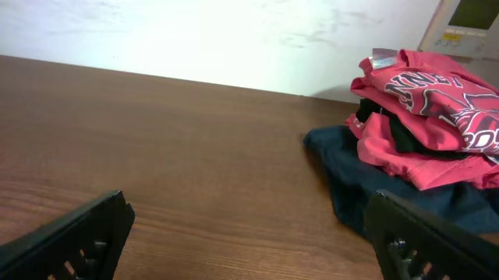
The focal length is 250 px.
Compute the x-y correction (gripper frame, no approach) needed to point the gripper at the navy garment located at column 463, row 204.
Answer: right: 24.8 cm, down: 11.8 cm
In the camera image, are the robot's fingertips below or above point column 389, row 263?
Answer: above
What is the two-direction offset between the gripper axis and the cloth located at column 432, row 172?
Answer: right: 21.1 cm, down: 8.3 cm
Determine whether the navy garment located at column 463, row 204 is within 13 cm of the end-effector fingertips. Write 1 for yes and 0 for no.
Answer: 0
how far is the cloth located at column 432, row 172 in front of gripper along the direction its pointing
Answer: 17.5 cm
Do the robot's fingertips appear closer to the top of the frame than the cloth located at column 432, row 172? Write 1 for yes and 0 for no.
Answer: 0
